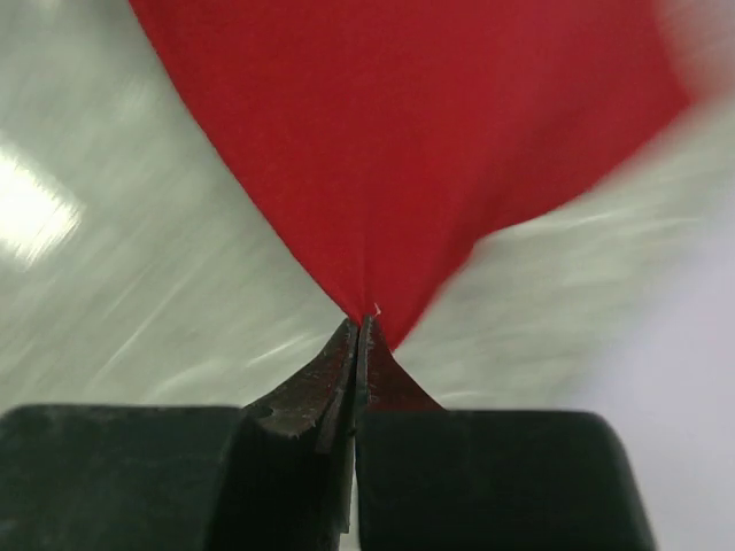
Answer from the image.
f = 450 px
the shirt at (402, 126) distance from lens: 12 in
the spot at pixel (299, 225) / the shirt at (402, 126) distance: 4 in
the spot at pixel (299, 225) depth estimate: 13 in
